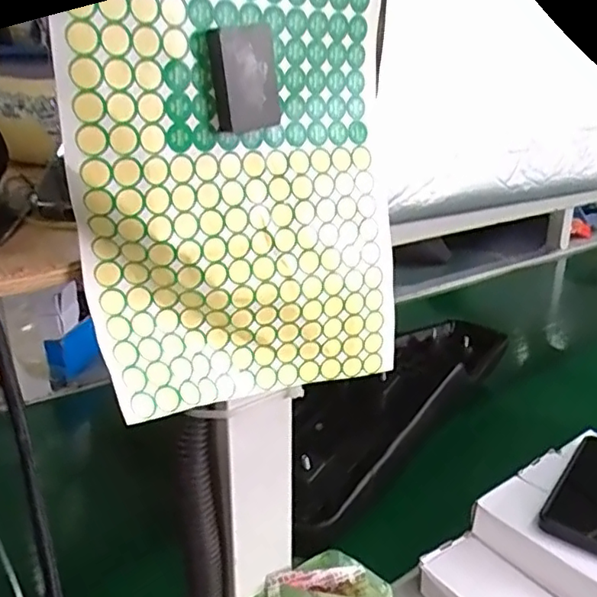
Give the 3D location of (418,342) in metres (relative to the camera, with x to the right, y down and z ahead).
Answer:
(0.180, 0.066, 0.889)

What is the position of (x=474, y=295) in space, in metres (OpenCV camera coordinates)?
(0.504, -0.008, 1.701)

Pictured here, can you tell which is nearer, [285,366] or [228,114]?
[228,114]

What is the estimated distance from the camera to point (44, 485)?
0.897 metres

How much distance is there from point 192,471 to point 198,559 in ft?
0.183

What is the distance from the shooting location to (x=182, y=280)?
254 millimetres

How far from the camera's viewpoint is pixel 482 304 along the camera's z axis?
1.725m

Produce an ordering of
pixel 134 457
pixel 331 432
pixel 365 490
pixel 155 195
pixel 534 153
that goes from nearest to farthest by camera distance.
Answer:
pixel 155 195 → pixel 534 153 → pixel 365 490 → pixel 331 432 → pixel 134 457

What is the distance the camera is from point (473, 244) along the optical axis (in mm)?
1584

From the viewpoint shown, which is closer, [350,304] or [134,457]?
[350,304]

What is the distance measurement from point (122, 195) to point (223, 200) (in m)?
0.043

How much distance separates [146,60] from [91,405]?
74.4 centimetres

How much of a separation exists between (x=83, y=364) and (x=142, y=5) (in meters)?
0.765

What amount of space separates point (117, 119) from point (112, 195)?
0.028 meters

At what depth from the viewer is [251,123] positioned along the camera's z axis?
0.811 feet

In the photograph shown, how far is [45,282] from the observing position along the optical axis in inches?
9.59

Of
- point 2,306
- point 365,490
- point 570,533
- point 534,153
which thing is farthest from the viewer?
point 2,306

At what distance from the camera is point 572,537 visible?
474 mm

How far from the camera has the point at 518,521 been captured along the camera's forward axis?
1.661ft

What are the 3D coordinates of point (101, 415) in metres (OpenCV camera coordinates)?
(-0.293, 0.174, 0.884)

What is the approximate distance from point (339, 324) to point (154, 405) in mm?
98

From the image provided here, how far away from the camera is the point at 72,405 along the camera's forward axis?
0.868 m

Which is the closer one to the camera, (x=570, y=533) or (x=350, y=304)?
(x=350, y=304)
